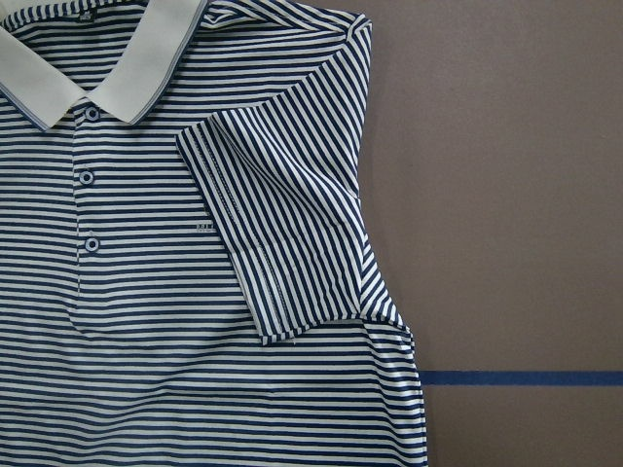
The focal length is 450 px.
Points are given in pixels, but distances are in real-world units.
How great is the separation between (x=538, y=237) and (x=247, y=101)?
0.228 meters

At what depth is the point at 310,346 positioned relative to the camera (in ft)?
1.025

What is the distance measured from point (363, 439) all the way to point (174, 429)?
13.2 cm

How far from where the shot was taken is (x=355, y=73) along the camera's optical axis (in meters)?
0.316

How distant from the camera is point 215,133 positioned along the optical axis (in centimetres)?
32.7

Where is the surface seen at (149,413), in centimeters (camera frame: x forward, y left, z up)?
(31.8, 11.6, -12.8)

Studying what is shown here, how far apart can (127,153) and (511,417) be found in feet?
1.083

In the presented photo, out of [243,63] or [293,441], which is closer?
[293,441]

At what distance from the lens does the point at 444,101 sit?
32.1 cm

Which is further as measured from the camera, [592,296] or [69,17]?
[69,17]

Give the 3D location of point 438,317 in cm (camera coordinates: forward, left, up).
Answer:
(31.3, -8.7, -6.0)

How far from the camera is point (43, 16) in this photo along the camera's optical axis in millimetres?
337

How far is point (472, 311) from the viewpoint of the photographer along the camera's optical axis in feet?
1.019

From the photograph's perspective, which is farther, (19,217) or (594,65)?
(19,217)

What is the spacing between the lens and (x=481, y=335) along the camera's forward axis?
30.9 cm

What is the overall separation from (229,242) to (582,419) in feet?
0.878

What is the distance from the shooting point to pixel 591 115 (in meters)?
0.310

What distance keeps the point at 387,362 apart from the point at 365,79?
0.647 feet

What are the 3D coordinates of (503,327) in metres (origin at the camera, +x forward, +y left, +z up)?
(0.308, -0.131, -0.065)

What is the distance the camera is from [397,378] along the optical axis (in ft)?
0.988

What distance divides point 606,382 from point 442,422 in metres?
0.112
